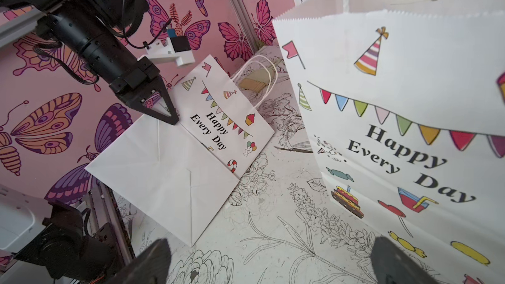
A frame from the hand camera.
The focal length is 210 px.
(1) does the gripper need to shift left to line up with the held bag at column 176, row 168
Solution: yes
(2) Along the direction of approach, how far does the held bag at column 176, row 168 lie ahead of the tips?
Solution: 246 mm
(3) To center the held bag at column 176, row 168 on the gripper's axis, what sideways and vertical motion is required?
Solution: left: 171 mm / down: 136 mm
